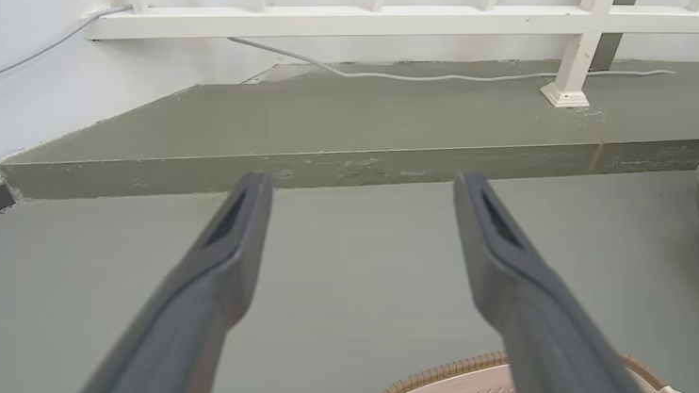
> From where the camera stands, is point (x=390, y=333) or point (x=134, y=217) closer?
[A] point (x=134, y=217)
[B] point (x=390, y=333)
B
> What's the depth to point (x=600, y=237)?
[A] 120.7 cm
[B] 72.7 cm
B
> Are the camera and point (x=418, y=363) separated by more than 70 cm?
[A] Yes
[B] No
B
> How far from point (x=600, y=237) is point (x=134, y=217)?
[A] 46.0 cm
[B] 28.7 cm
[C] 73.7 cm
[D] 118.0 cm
C
